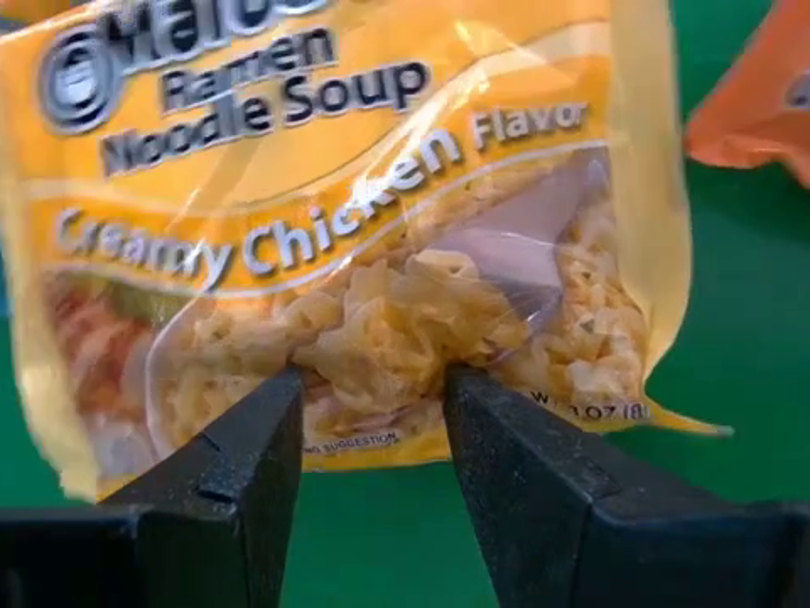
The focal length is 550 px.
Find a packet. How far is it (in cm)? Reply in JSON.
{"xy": [348, 188], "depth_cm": 10.3}
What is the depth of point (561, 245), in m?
0.10
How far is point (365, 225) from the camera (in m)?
0.10
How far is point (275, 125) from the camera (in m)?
0.11
